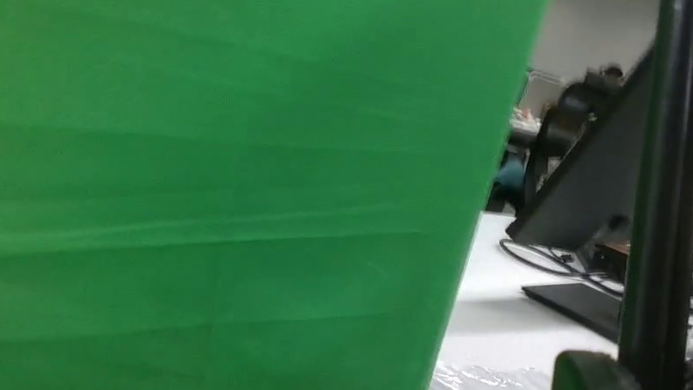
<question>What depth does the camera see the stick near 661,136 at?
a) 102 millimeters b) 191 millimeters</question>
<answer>a) 102 millimeters</answer>
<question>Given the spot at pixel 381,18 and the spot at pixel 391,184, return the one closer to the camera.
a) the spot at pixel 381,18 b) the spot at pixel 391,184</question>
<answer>a) the spot at pixel 381,18</answer>
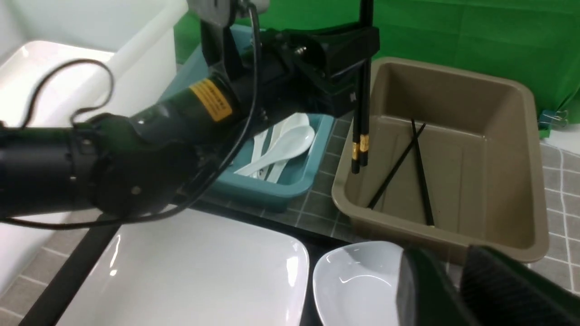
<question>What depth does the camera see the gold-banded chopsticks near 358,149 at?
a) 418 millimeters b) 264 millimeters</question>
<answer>a) 418 millimeters</answer>
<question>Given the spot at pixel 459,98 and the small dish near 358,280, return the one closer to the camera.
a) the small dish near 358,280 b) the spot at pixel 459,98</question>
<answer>a) the small dish near 358,280</answer>
